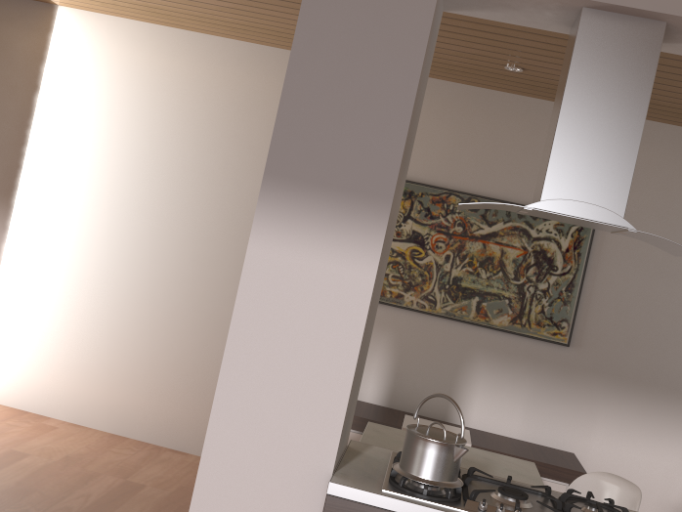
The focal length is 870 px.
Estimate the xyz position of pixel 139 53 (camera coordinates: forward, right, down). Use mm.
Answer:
(5712, -1340, -1347)

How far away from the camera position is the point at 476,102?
5446 millimetres

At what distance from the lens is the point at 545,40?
404cm

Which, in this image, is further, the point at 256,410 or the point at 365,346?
the point at 365,346

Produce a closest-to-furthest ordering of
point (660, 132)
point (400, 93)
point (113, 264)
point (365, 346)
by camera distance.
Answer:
point (400, 93) → point (365, 346) → point (660, 132) → point (113, 264)

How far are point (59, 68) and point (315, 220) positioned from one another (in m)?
3.84

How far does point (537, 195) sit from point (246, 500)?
4.22 ft

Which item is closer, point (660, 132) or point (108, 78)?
point (660, 132)

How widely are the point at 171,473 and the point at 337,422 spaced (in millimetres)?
2895

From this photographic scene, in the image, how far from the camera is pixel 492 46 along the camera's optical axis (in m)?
4.36

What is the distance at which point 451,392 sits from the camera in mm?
5464

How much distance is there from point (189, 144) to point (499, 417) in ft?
8.70

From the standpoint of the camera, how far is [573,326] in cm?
536

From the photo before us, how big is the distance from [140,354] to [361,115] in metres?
3.58

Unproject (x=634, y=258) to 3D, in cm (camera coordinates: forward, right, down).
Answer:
(533, 180, 1)

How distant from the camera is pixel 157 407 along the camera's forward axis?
5.69 meters

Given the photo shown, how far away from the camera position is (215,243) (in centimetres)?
565

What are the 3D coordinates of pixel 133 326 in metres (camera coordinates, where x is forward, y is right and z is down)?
(5.72, -1.37, 0.47)

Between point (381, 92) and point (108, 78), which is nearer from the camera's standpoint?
point (381, 92)

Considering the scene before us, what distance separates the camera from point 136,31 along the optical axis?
5.71 metres

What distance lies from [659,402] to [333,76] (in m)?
3.65

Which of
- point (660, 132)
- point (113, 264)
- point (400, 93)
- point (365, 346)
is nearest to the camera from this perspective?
point (400, 93)

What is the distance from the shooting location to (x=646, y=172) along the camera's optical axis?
210 inches
